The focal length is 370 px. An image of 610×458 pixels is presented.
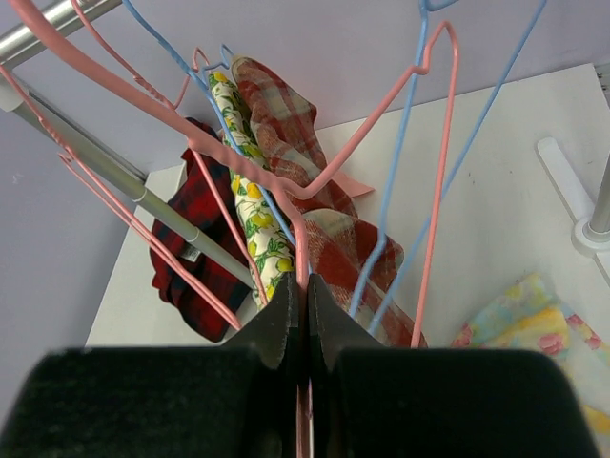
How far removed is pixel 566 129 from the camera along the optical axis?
2.068ft

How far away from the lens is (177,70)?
76.9cm

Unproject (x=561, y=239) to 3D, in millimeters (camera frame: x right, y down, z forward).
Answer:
(377, 9, 550)

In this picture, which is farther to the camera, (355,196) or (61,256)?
(61,256)

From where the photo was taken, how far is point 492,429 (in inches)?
1.16

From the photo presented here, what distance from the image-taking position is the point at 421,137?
750 mm

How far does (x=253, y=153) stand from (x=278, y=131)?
0.037 meters

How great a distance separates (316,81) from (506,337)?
0.581m

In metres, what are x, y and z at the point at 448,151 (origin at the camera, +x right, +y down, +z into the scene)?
(0.266, -0.156, 0.710)

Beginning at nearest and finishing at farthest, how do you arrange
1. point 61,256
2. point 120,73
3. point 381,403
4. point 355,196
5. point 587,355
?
point 381,403 → point 587,355 → point 355,196 → point 120,73 → point 61,256

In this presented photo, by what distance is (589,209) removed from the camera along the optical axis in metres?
0.535

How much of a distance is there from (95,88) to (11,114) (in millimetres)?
200

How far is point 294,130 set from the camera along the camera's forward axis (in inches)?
16.78

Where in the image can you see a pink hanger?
(303,243)

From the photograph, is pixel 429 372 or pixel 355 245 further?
pixel 355 245

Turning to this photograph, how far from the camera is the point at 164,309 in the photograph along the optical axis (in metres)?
0.821

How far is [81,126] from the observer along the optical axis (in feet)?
3.128

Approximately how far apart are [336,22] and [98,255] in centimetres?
82.1
